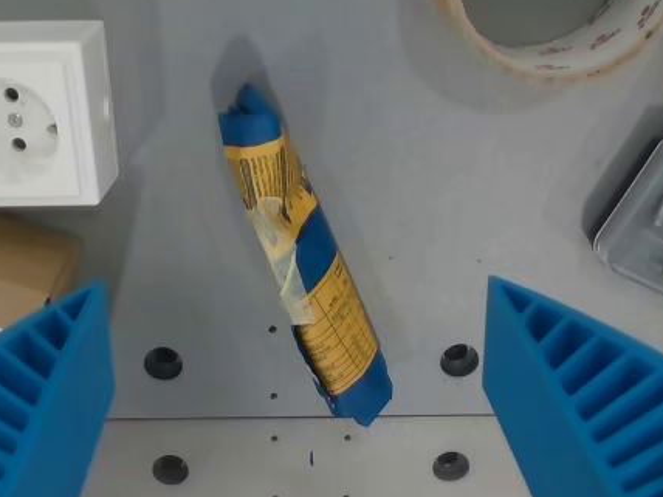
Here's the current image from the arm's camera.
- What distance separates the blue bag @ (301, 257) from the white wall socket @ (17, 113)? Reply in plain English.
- About 0.123 m.
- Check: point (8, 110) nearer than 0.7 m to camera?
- Yep
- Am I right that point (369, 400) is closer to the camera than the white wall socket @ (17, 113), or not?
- Nope
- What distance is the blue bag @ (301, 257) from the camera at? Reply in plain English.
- Estimated at 0.382 m.
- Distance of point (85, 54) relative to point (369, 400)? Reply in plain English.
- Roughly 0.187 m.
